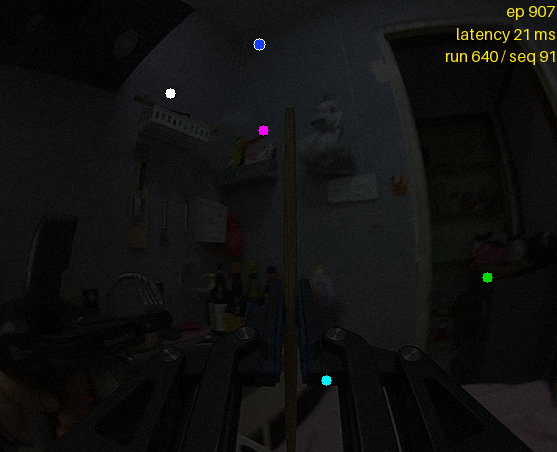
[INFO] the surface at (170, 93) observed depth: 79.4 centimetres.
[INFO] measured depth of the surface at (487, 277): 82.1 centimetres.
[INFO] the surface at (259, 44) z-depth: 109.2 centimetres.
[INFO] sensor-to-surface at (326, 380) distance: 6.7 centimetres.
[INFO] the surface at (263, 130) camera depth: 101.3 centimetres.
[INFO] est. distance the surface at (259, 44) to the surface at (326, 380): 149.6 centimetres.
